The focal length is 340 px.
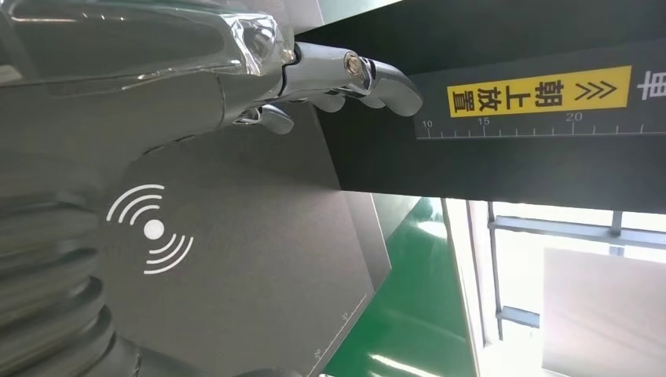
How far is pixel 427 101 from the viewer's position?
20.9 centimetres
